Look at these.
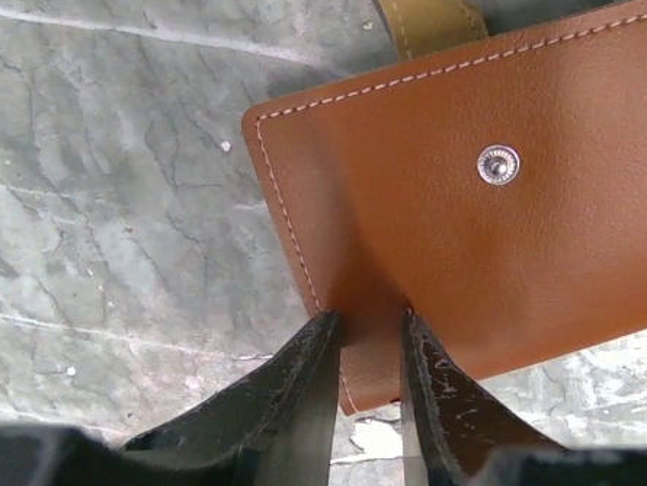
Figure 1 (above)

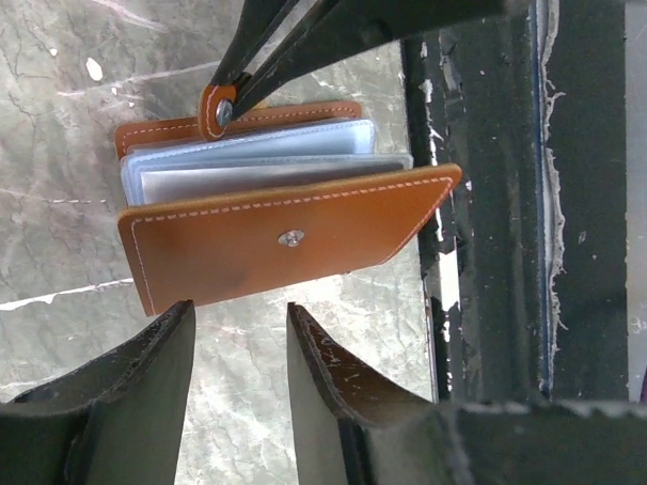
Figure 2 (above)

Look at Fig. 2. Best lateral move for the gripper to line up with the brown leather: left.
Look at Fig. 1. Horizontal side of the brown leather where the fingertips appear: left
